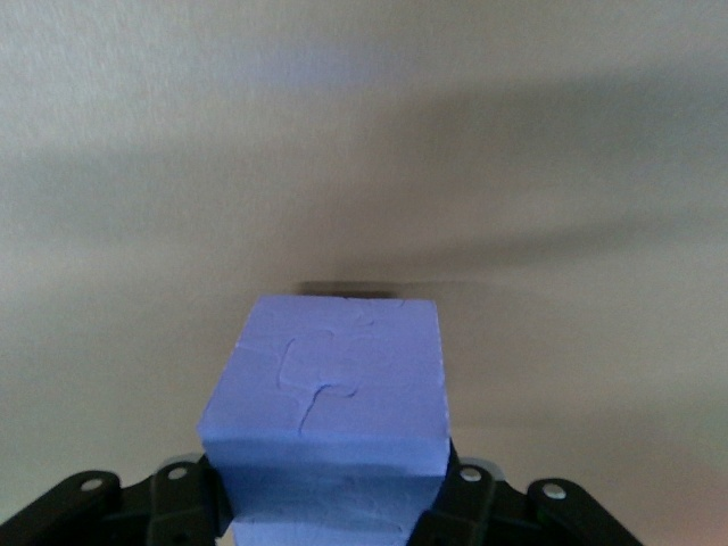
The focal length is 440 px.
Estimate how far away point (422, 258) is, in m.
0.164
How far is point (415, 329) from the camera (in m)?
0.136
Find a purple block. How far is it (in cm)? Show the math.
Position in the image: (324, 427)
Edge pixels: (200, 420), (447, 420)
Apparent span = 447 − 200 = 247 px
Physical span ≈ 6.0 cm
Depth = focal length × physical span ÷ apparent span = 440 × 6.0 ÷ 247 = 10.7 cm
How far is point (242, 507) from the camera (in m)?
0.120
